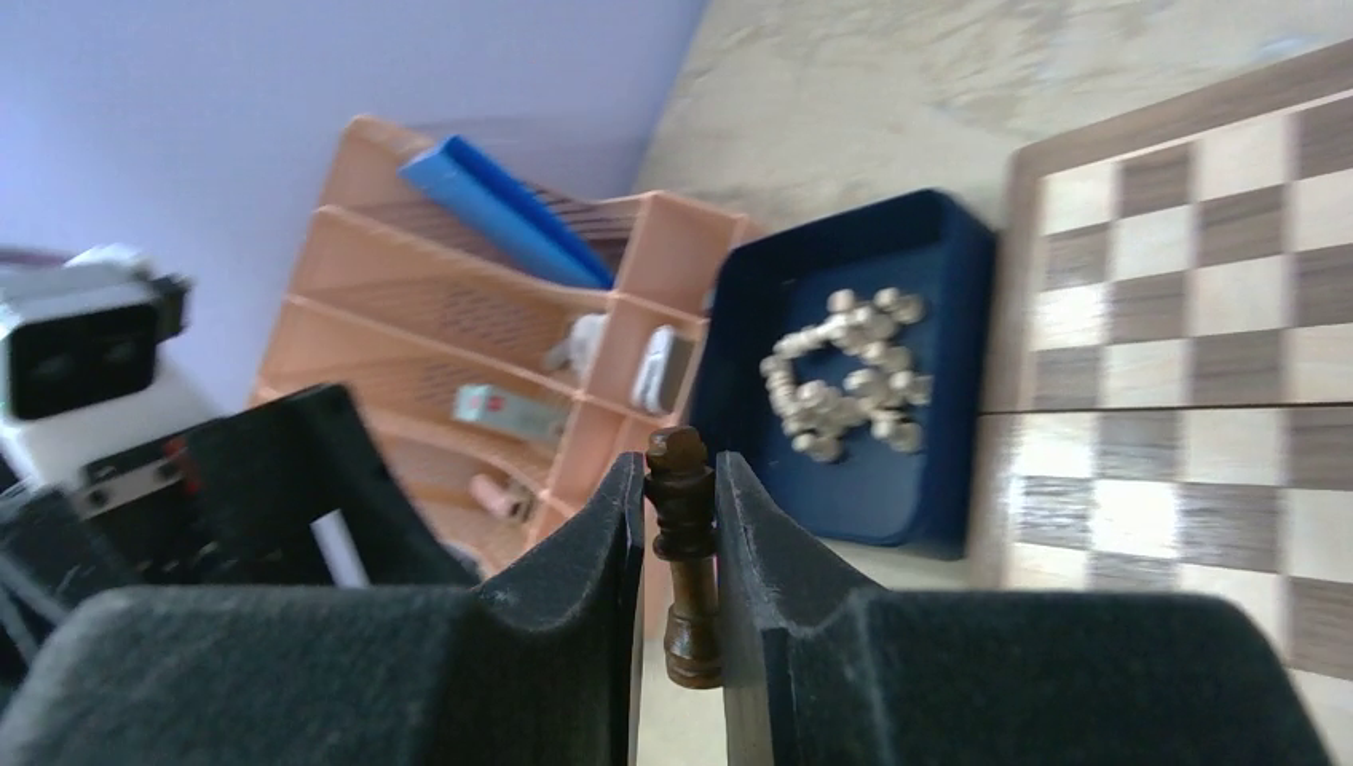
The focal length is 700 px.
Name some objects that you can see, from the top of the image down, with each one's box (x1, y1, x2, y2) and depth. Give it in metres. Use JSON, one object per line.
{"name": "wooden chessboard", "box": [973, 43, 1353, 764], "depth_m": 0.270}
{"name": "wooden compartment organizer", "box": [254, 116, 759, 573], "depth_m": 0.667}
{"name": "dark blue tray", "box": [689, 190, 996, 557], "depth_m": 0.408}
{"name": "white plastic object", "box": [544, 313, 606, 377], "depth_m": 0.678}
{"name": "white plastic object", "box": [630, 326, 676, 415], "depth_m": 0.525}

